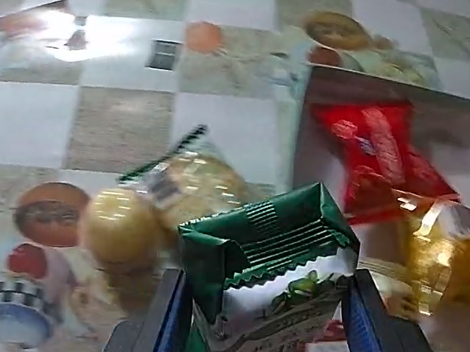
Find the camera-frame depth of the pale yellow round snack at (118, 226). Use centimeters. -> 21.6 centimeters
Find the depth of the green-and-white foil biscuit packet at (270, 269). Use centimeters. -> 11.0 centimeters
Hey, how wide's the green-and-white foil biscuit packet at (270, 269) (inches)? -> 1.7 inches
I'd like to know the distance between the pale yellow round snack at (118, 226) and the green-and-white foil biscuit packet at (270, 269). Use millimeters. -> 129 millimeters
